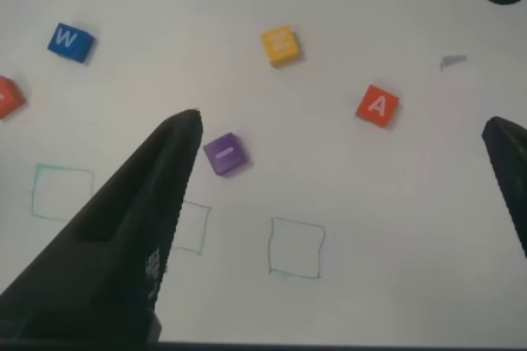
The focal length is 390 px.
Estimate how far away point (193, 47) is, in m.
0.381
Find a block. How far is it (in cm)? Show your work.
Position in the image: (377, 105)
Endpoints: (362, 99), (393, 113)
Apparent size = √((393 − 362)² + (113 − 99)²) = 34 px
Physical size ≈ 3.2 cm
Depth = focal length × physical size / apparent size = 390 × 3.2 / 34 = 36.7 cm
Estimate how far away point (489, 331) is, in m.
0.340
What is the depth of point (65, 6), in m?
0.390
